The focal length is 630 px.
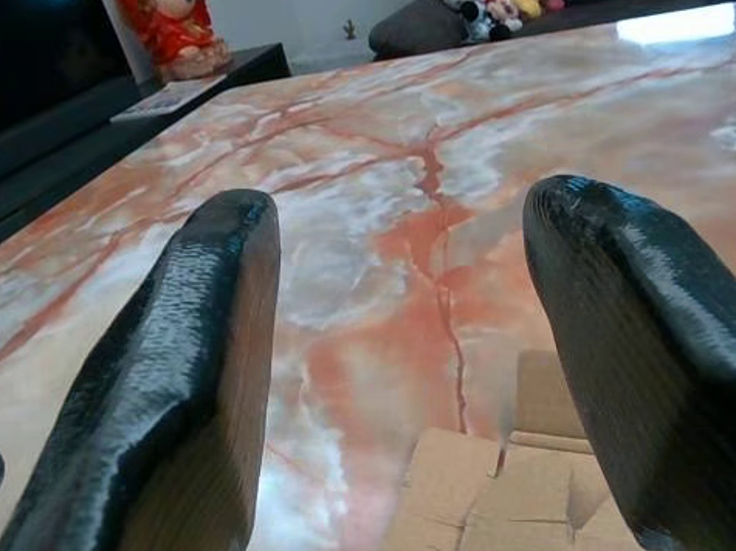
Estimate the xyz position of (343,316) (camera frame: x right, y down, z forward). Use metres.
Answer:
(-0.013, 0.020, 0.316)

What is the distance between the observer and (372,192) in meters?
0.43

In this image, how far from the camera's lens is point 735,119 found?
0.40 m

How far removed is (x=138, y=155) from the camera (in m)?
0.67

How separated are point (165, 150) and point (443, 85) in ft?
0.98

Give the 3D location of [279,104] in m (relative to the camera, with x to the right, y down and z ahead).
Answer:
(-0.102, -0.196, 0.711)

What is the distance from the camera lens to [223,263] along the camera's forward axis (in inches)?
2.68

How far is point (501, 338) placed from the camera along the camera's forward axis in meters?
0.27

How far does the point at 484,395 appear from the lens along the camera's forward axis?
9.68 inches

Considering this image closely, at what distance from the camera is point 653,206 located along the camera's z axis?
78 millimetres

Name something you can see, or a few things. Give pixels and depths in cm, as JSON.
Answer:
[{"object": "cardboard", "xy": [521, 500], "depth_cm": 19.2}]

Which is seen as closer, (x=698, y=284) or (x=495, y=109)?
(x=698, y=284)

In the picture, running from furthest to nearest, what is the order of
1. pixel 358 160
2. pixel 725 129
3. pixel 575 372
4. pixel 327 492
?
pixel 358 160 > pixel 725 129 > pixel 327 492 > pixel 575 372

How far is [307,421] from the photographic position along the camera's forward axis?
0.26 metres

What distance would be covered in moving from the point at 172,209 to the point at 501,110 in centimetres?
27.9

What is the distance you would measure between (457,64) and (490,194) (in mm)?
329

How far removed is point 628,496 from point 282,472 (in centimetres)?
17.9

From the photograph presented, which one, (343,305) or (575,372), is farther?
(343,305)
